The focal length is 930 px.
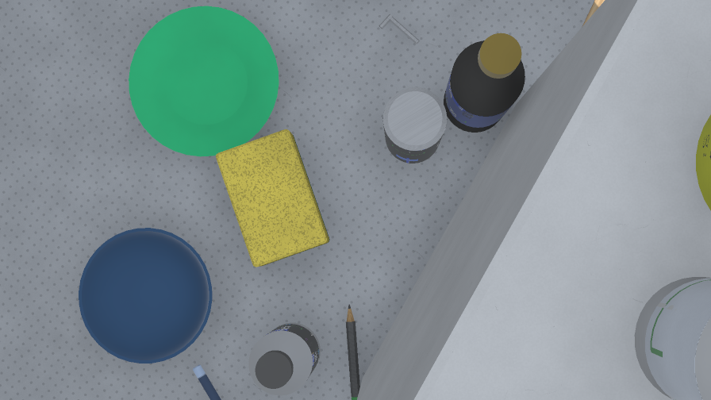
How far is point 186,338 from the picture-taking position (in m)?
0.882

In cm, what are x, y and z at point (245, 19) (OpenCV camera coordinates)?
(-10.6, -17.4, 89.9)

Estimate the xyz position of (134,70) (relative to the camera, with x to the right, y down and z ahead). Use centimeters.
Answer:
(-21.4, -12.6, 90.3)

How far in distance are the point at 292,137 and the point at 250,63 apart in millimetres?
88

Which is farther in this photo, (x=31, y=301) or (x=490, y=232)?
(x=31, y=301)

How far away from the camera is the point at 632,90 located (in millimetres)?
349

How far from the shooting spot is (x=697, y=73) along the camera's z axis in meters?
0.348

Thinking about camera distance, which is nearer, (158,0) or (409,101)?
(409,101)

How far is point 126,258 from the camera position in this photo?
90.1 cm

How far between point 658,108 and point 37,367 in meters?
0.730

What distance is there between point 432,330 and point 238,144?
497mm

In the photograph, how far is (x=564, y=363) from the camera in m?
0.346

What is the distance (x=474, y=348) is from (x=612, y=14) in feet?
0.567

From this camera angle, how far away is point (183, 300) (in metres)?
0.902

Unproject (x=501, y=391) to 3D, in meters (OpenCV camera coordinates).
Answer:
(0.054, 0.071, 0.347)

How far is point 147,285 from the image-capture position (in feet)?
2.967

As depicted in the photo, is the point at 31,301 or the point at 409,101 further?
the point at 31,301

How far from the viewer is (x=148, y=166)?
0.914 m

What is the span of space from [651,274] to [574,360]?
43 millimetres

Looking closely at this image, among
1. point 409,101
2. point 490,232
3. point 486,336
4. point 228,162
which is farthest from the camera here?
point 228,162

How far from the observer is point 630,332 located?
1.133 ft

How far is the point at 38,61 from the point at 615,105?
0.714 metres

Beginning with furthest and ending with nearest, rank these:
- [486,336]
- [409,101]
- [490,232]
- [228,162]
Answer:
[228,162]
[409,101]
[490,232]
[486,336]
